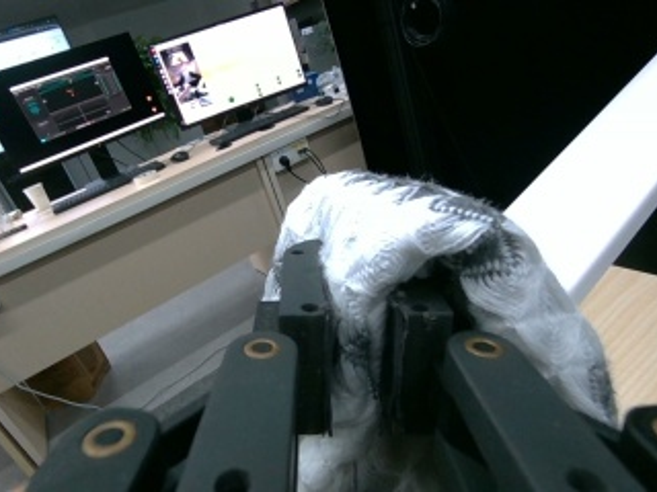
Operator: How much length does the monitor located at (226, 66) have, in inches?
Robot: 23.3in.
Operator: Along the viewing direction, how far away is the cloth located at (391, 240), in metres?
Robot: 0.082m.
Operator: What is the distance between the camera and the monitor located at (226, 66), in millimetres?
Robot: 1906mm.
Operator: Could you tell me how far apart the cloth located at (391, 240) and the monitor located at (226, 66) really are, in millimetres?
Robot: 2016mm.
